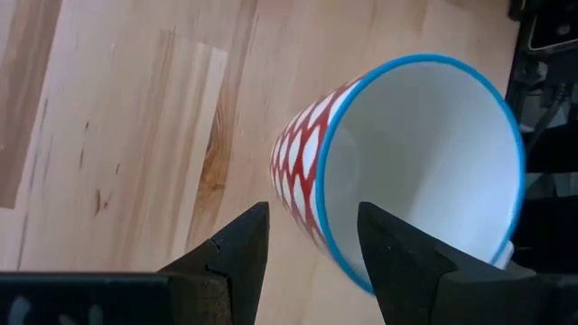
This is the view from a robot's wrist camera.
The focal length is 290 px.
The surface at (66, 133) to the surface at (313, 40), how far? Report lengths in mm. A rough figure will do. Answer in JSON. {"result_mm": 155}
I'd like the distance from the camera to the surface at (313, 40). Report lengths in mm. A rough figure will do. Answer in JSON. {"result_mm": 192}
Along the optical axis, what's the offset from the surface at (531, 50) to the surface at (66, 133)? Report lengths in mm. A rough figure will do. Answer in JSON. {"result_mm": -80}
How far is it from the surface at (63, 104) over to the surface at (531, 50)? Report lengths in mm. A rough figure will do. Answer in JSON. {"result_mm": 331}
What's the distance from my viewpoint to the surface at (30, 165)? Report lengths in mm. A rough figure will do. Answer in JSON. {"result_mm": 151}
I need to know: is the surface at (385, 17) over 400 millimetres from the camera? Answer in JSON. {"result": false}
